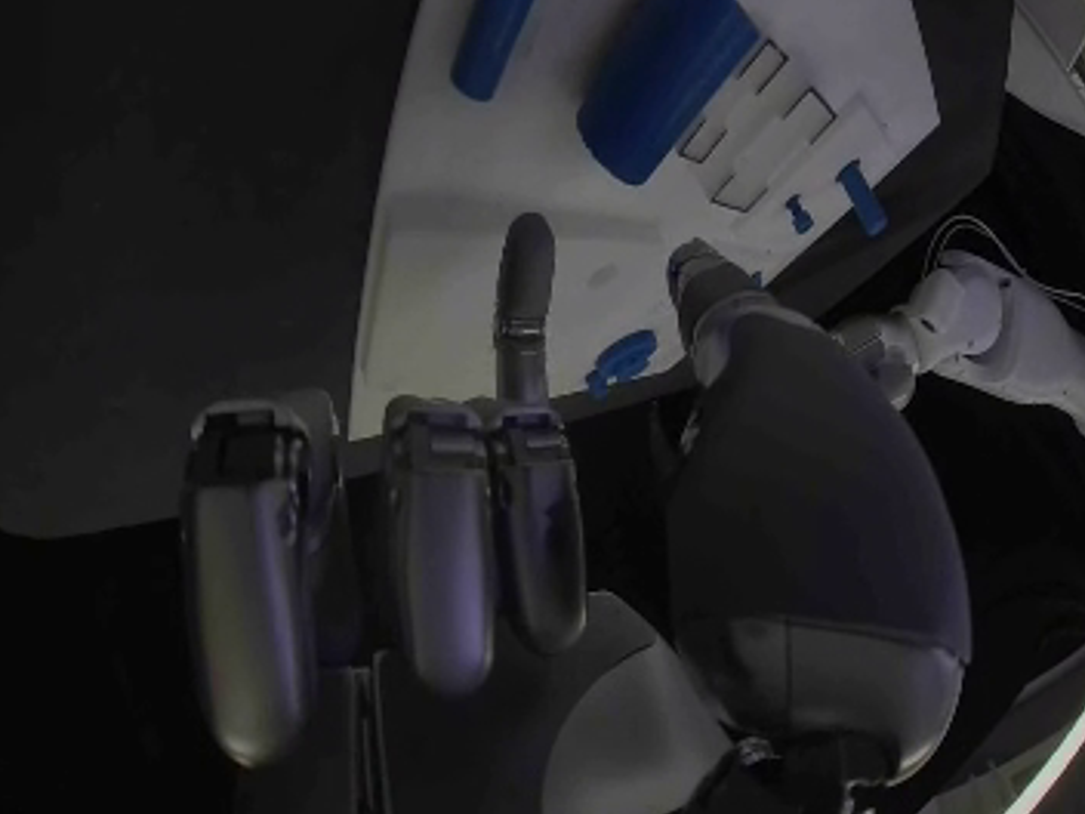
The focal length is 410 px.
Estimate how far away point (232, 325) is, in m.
0.148
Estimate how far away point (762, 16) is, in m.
0.133
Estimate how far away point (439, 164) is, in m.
0.136
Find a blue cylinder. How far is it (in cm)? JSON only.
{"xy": [688, 32], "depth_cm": 10.0}
